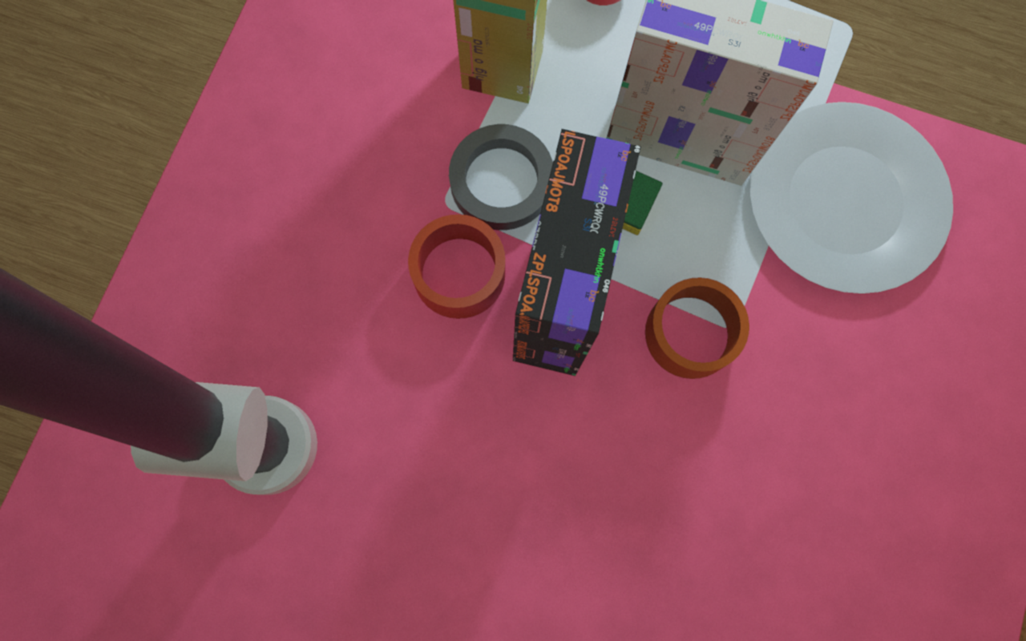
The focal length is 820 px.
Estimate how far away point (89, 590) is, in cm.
77.5
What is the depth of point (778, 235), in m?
0.845
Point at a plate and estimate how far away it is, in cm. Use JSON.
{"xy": [852, 198], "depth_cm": 86.5}
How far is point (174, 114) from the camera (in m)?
1.778
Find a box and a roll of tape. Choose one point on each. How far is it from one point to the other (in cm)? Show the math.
Box: at (716, 82), depth ≈ 70.1 cm
Roll of tape: at (443, 235), depth ≈ 83.3 cm
Difference across the image ≈ 27.2 cm
Depth difference = 83.3 - 70.1 = 13.2 cm
Total distance = √(difference across the image² + depth difference²) = √(27.2² + 13.2²) = 30.2 cm
